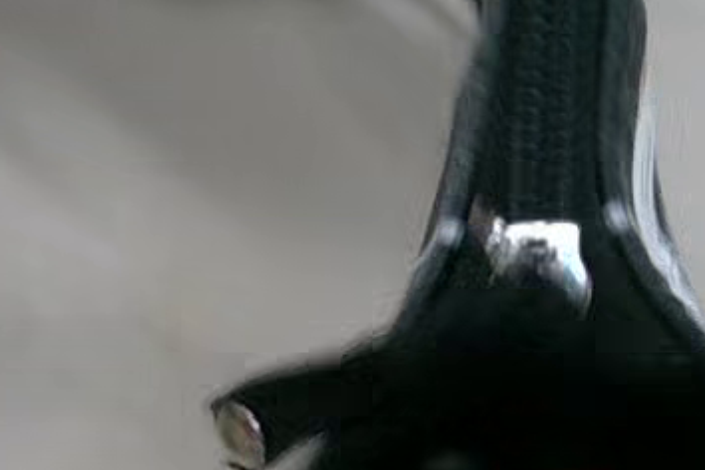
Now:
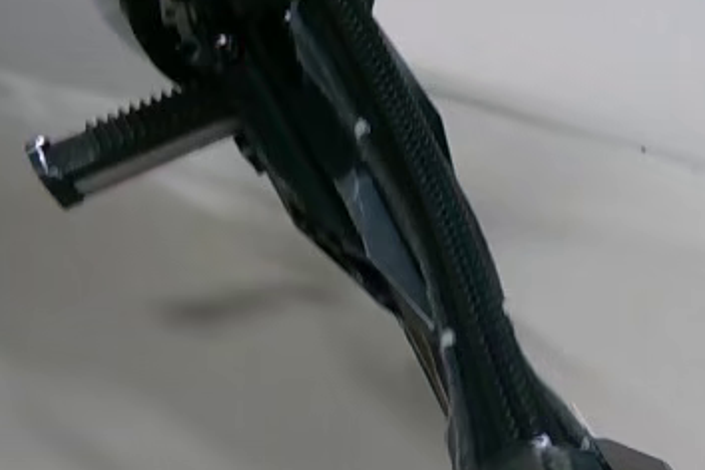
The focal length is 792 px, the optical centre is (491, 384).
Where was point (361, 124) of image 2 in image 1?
moved
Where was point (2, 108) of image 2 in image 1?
out of view
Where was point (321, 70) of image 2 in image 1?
moved
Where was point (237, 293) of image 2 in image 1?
out of view
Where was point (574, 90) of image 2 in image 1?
out of view
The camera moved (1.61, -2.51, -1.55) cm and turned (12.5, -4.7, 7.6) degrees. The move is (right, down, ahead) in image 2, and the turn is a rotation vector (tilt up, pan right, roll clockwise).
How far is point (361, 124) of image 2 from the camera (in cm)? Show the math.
In image 1: it moved, so can't triangulate
Depth by eye: about 11.6 cm
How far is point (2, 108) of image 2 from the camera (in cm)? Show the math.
In image 1: out of view, so can't triangulate
Depth by eye: about 26.6 cm
